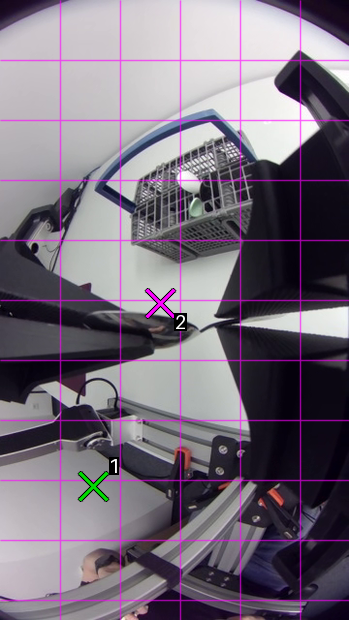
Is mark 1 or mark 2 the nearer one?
Mark 2 is closer to the camera.
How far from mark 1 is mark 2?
About 148.5 cm apart.
